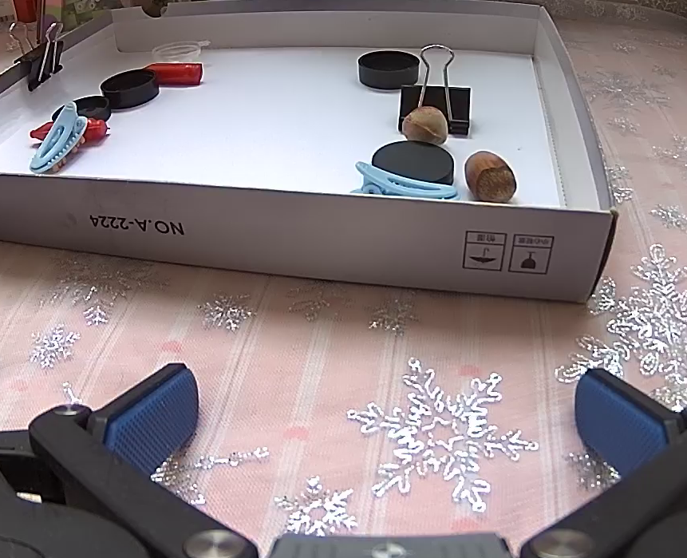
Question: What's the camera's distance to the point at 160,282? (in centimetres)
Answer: about 19.6 centimetres

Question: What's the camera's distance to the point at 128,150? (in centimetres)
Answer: about 27.0 centimetres

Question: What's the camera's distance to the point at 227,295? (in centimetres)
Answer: about 19.0 centimetres

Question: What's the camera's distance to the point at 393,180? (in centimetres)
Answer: about 21.7 centimetres

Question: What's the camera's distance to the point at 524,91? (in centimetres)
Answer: about 29.9 centimetres

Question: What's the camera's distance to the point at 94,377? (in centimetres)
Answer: about 16.6 centimetres

